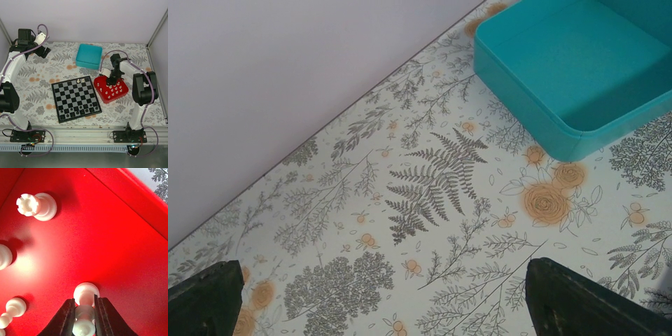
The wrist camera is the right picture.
The teal box at (x=582, y=62) is located 39.8 centimeters from the end effector's fingertips.
